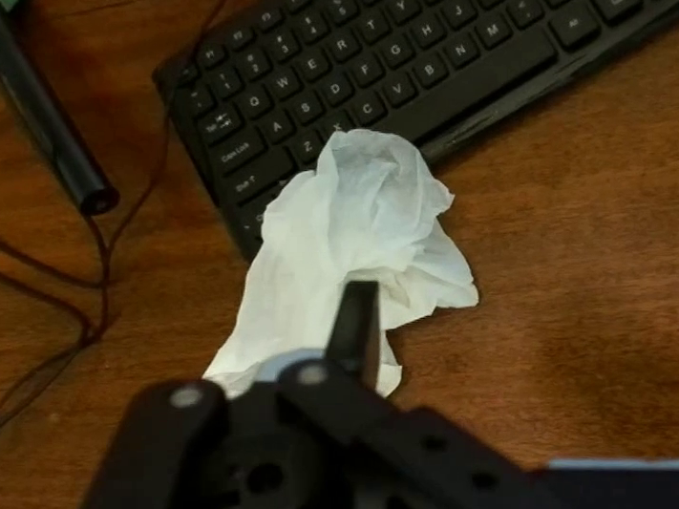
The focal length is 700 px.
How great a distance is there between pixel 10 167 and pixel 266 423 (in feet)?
1.39

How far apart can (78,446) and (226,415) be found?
35.0cm

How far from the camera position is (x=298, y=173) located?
378mm

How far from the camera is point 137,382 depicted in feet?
1.37

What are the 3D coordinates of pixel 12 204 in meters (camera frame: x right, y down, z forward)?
(-0.204, -0.032, 0.475)

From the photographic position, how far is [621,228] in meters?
0.32

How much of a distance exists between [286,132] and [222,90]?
0.155 feet

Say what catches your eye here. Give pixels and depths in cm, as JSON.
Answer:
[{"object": "crumpled white tissue", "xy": [379, 220], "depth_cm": 33.6}, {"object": "black rod", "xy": [21, 76], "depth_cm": 42.2}, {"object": "black keyboard", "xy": [427, 48], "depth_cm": 36.2}]

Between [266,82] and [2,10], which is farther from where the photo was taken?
[2,10]

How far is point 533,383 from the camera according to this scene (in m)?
0.33

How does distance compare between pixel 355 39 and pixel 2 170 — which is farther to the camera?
pixel 2 170

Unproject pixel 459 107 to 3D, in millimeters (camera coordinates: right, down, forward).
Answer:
(61, -75, 349)

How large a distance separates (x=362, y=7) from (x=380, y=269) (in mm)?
146

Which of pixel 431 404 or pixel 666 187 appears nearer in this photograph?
pixel 666 187

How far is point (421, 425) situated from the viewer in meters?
0.10

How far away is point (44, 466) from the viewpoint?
1.428 ft

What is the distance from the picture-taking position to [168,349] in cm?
41.3

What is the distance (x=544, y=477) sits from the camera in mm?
92
